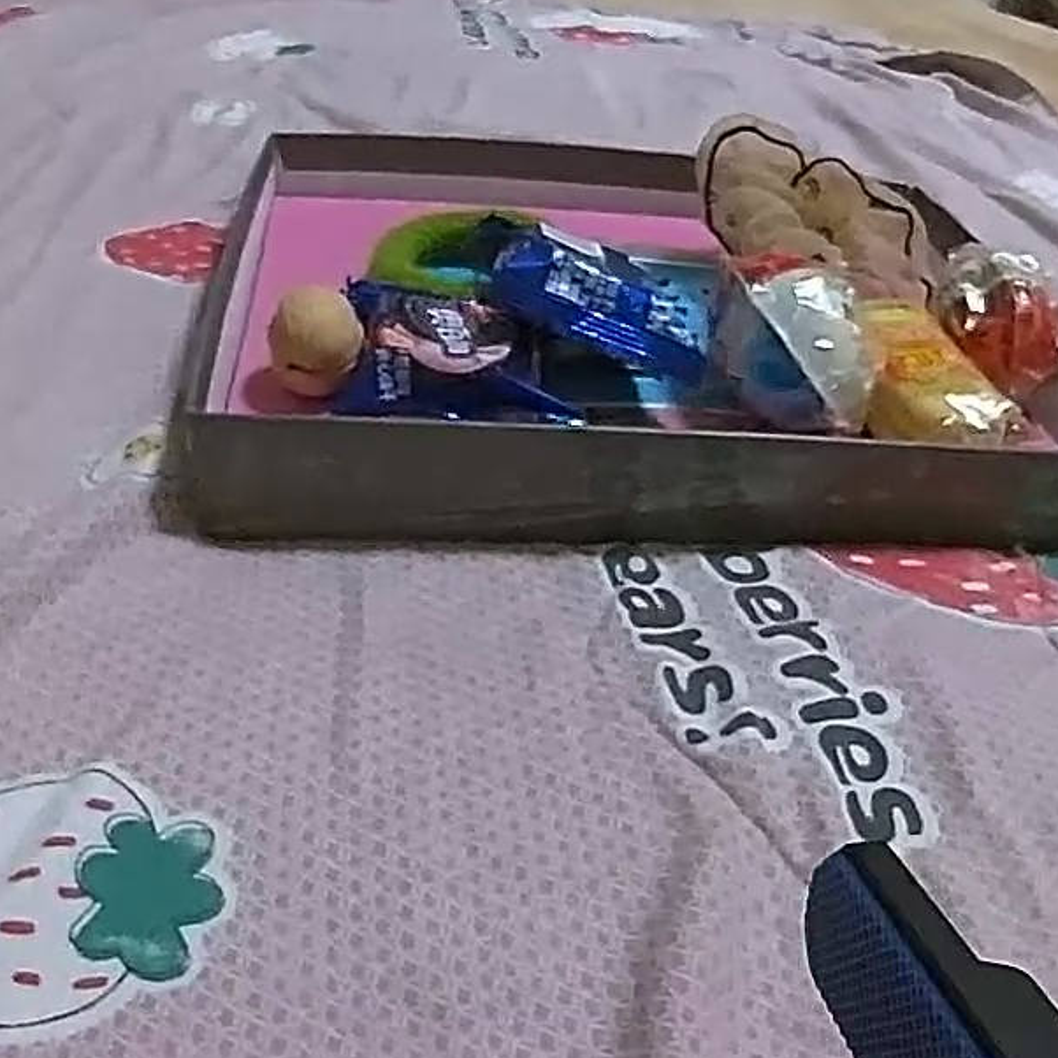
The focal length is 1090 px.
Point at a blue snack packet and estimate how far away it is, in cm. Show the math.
Position in the image: (565, 287)
Endpoints: (497, 256), (709, 345)
Size in the image = √((709 − 497)² + (345 − 256)²) = 230 px
True size ≈ 7.0 cm
Distance from the camera = focal length × true size / size in the image = 1090 × 7.0 / 230 = 33.2 cm
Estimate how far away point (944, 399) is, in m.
0.30
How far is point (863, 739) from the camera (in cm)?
22.9
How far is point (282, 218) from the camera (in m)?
0.44
